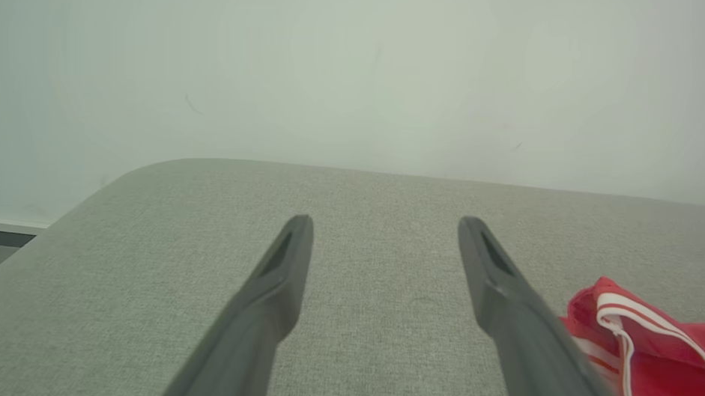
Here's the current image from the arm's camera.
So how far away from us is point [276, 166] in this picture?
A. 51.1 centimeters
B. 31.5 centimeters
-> A
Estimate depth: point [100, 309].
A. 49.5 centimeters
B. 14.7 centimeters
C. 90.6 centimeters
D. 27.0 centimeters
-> D
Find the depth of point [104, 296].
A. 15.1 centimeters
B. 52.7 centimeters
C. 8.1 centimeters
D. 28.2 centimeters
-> D
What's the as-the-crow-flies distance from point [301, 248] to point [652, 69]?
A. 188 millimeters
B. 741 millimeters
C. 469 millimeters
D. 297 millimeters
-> B
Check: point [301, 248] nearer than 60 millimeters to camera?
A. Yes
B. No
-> B
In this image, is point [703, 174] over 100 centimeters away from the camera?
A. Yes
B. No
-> B
